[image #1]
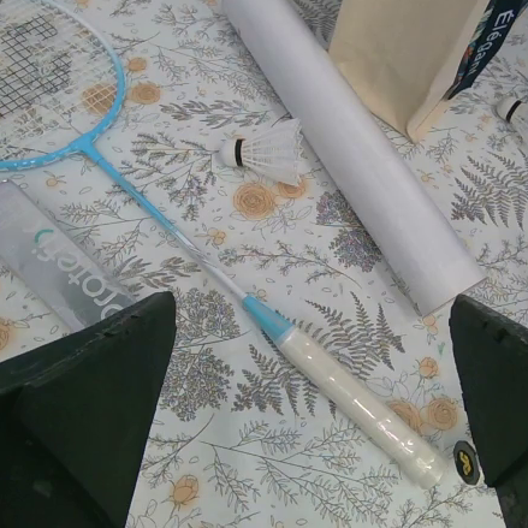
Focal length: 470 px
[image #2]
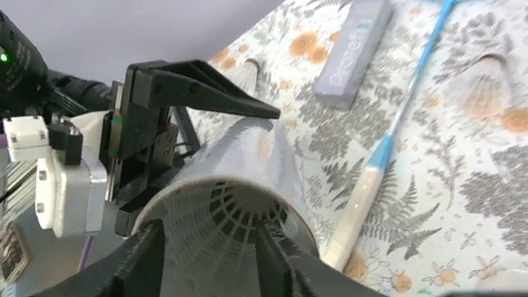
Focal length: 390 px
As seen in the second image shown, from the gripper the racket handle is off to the right.
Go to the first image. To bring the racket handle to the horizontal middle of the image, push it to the left.
